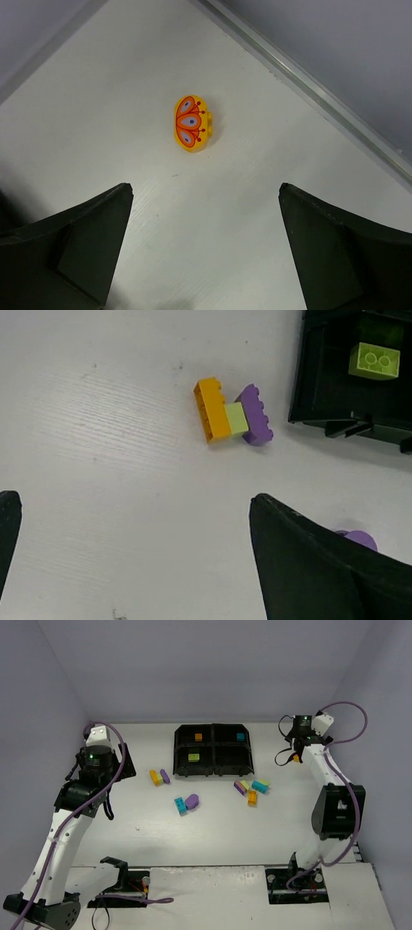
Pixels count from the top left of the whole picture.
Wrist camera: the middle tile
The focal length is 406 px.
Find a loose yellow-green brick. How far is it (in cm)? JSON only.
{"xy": [236, 419], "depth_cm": 41.6}
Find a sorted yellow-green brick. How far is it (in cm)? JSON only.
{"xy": [375, 359], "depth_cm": 44.6}
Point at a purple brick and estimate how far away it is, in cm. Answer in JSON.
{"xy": [256, 415], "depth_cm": 41.8}
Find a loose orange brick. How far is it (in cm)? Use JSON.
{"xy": [210, 409], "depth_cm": 41.6}
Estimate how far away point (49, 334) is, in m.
0.454
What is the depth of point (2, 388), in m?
0.440
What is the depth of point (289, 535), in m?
0.107
